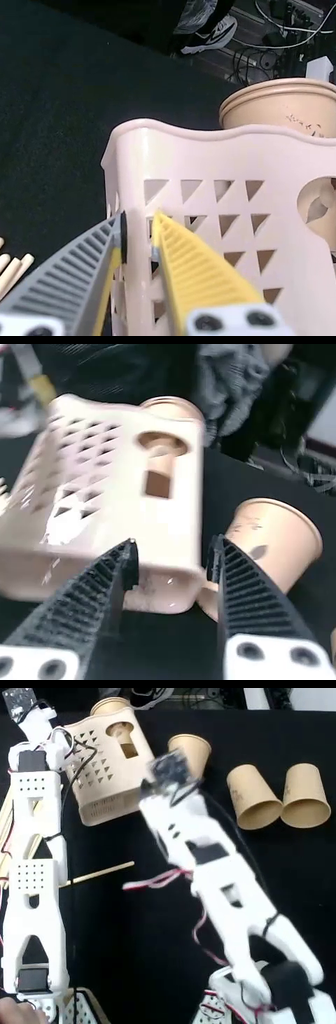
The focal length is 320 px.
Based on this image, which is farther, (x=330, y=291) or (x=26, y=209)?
(x=26, y=209)

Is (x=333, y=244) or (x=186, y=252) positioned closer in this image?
(x=186, y=252)

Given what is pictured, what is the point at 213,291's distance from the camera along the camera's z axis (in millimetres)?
90

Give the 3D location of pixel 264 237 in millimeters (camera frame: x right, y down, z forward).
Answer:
(37, 27, 128)

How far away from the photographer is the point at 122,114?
0.726 ft

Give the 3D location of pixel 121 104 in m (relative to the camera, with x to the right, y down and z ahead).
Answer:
(-0.033, -0.045, 0.224)

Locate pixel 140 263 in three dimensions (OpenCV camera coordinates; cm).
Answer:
(-1.0, 3.5, 11.6)

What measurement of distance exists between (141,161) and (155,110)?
11.5cm

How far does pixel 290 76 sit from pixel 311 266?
4.365 ft

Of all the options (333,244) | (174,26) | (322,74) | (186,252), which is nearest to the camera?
(186,252)

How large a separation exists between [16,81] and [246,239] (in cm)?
17.4

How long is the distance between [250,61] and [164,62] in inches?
48.59

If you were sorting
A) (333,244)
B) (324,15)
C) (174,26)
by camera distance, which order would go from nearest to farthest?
(333,244)
(174,26)
(324,15)

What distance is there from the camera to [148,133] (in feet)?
0.408

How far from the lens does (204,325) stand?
0.076 meters

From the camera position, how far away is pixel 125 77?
23.2 centimetres

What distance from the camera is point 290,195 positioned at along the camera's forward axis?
0.134m

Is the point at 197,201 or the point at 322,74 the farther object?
the point at 322,74

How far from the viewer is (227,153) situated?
0.432ft

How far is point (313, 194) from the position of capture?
0.155 m

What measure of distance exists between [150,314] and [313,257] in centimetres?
6.7

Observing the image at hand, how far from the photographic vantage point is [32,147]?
19.2 cm

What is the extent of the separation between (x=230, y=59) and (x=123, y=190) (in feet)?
4.362
